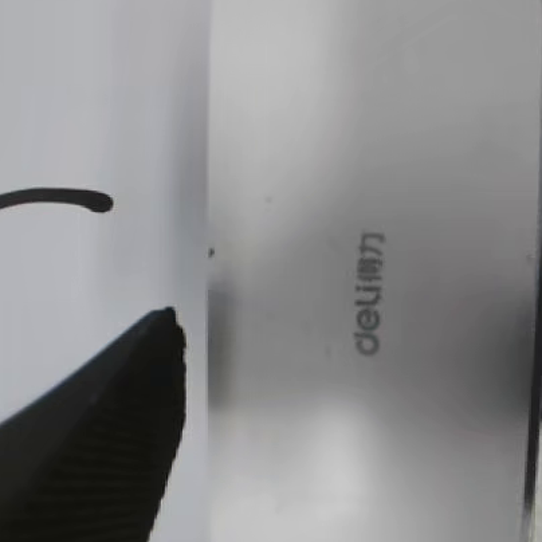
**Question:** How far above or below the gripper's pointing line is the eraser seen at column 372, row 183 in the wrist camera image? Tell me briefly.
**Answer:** Nudge it 0.026 m up.

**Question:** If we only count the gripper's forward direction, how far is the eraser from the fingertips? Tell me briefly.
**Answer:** 0.019 m ahead.

